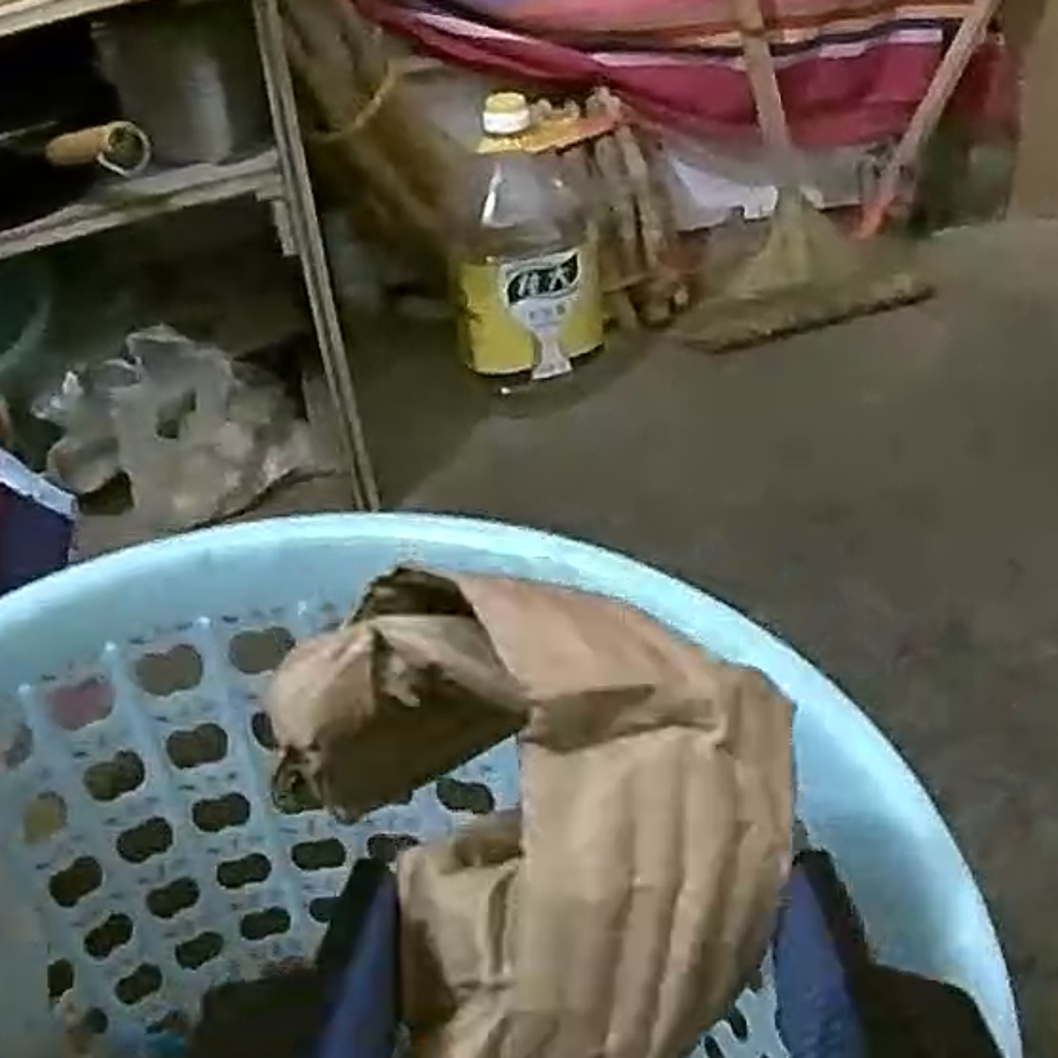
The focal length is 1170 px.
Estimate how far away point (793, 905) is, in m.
0.113
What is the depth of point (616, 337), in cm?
134.0
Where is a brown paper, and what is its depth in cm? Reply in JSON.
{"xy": [574, 939], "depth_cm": 10.4}
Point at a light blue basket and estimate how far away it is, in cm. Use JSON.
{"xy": [35, 827], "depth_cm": 26.4}
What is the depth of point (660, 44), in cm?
130.8
